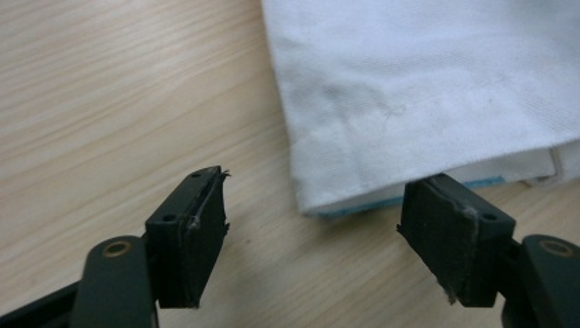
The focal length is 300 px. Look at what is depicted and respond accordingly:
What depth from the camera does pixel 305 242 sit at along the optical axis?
113 millimetres

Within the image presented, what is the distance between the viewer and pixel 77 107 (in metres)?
0.14

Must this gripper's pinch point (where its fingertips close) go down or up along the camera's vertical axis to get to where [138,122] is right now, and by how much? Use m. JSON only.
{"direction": "up", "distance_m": 0.026}

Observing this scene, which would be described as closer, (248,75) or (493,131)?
(493,131)

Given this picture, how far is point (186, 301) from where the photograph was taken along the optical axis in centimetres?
6.9

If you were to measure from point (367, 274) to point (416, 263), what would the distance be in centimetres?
1.9

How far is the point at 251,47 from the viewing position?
0.16 metres

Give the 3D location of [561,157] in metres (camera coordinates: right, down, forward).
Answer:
(0.109, -0.002, 0.118)

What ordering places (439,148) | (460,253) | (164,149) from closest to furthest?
(460,253) → (439,148) → (164,149)

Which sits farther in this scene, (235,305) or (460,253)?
(235,305)

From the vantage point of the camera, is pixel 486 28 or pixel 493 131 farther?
pixel 486 28

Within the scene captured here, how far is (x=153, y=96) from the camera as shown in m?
0.14

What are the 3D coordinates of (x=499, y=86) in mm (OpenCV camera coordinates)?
(80, -29, 111)

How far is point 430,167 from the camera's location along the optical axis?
88mm

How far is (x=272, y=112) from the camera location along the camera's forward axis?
0.14 meters

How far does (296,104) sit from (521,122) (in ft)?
0.30

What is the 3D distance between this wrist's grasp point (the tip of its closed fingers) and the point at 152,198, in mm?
67

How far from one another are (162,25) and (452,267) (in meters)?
0.18

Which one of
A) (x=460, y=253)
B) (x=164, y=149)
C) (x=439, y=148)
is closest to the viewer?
(x=460, y=253)

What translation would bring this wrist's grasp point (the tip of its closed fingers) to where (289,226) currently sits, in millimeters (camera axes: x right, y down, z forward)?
(-10, 18, 3)

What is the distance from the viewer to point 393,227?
10.8 centimetres

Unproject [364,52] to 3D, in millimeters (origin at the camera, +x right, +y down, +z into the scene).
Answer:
(31, -46, 122)

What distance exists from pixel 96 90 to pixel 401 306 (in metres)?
0.17

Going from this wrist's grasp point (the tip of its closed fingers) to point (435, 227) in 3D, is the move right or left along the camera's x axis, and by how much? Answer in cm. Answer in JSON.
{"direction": "right", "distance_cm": 2.8}

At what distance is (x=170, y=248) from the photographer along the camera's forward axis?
6.6 cm

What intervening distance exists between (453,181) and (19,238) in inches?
6.08

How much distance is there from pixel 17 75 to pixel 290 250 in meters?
0.16
